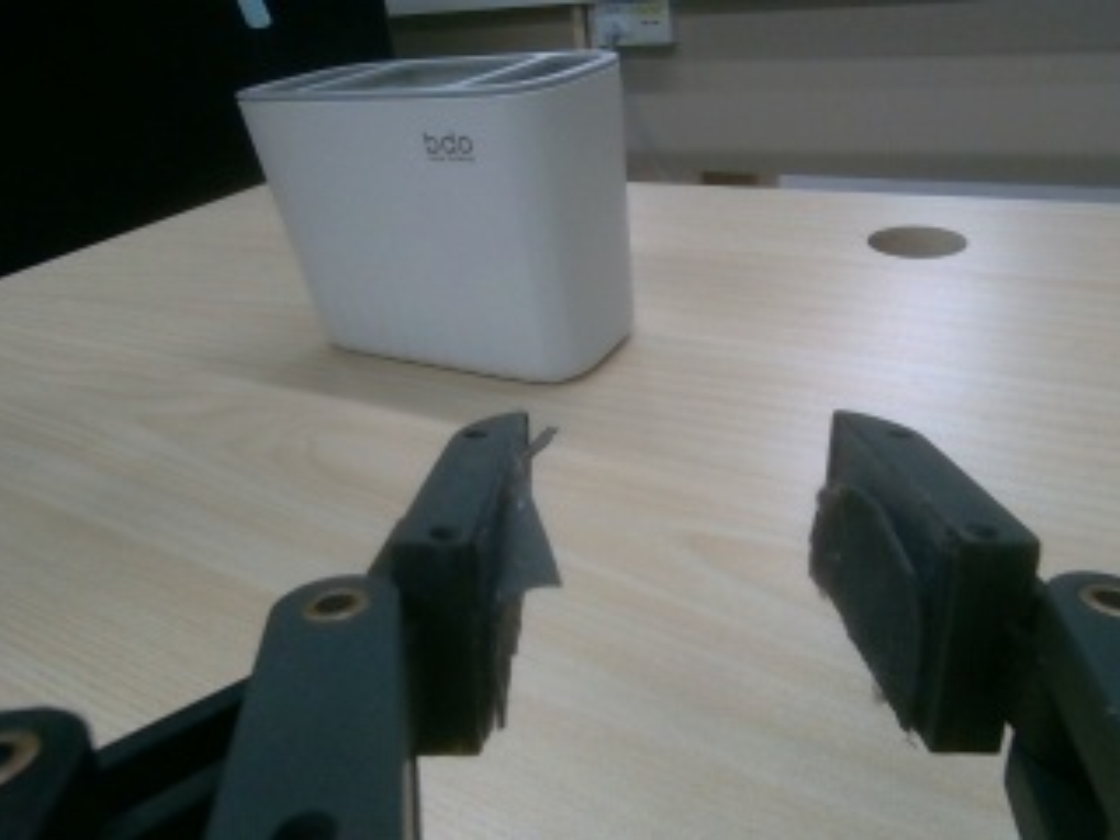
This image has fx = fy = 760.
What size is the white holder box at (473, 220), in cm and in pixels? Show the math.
Actual size ≈ 14.1 cm
Endpoints: (289, 232), (625, 211)
Size in the image = √((625 - 289)² + (232 - 211)²) = 337 px
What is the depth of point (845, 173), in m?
1.576
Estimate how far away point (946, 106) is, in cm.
140.8
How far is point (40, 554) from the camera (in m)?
0.243
